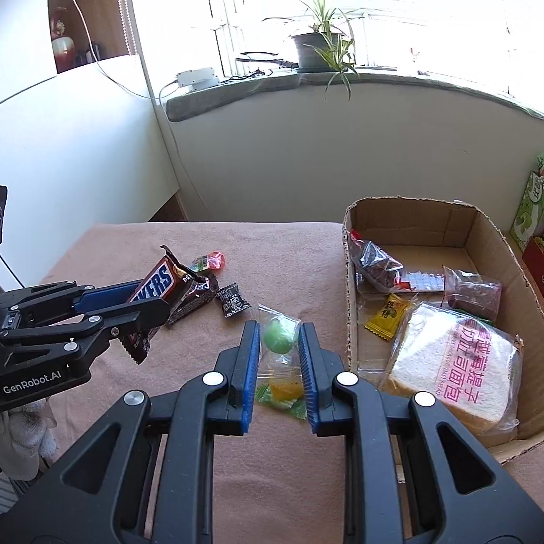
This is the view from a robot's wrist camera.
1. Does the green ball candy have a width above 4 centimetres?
No
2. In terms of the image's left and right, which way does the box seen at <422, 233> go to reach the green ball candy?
Left
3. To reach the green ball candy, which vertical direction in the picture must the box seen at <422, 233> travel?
Down
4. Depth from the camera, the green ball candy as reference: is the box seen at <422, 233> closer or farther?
Farther
